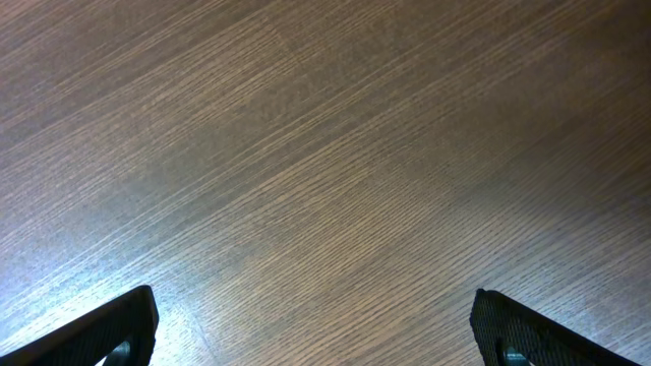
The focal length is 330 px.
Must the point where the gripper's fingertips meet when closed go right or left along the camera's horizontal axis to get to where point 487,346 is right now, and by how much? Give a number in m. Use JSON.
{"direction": "right", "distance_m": 0.044}

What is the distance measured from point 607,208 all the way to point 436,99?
0.14 metres

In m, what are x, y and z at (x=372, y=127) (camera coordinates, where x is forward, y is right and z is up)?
(0.246, 0.037, 0.040)

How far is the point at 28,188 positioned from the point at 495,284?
357mm

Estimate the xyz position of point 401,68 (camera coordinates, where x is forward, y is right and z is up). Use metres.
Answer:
(0.249, 0.060, 0.086)

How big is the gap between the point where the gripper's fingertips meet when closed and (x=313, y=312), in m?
0.15

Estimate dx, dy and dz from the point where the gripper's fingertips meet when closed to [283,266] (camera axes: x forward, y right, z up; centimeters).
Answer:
(14.5, -2.8, -2.7)

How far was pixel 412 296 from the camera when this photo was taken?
234 millimetres

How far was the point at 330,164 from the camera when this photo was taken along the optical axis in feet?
0.80

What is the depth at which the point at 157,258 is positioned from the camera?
0.24 meters

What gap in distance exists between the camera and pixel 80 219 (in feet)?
0.82

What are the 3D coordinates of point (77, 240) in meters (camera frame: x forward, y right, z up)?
(0.247, -0.185, -0.044)

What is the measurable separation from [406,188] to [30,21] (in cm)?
32.7

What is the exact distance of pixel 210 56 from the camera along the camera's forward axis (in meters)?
0.26

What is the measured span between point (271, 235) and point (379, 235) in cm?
7.9

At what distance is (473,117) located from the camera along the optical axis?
0.24 meters

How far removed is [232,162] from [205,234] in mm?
57

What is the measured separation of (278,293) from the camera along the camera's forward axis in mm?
238

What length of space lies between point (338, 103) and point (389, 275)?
132 mm

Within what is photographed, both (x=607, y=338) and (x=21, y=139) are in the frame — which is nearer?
(x=607, y=338)

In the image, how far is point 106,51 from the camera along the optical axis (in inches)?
10.22

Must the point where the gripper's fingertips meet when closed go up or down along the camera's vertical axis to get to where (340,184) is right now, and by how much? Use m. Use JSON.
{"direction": "up", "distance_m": 0.033}

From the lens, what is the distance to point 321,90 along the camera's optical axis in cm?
25.0
